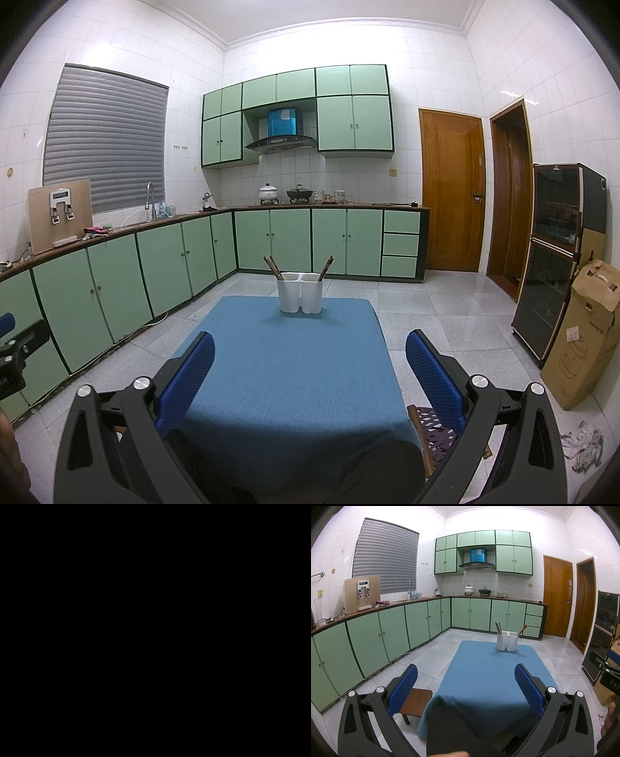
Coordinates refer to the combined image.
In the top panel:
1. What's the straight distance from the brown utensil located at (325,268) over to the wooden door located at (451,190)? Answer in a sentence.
The segment joining the brown utensil located at (325,268) and the wooden door located at (451,190) has a length of 2.57 metres.
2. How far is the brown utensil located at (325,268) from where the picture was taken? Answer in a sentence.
The brown utensil located at (325,268) sits 0.72 metres from the camera.
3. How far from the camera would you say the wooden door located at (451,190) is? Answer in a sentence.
In camera coordinates, the wooden door located at (451,190) has a depth of 2.44 metres.
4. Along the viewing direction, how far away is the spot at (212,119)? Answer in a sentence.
Looking through the camera, the spot at (212,119) is about 2.46 metres away.
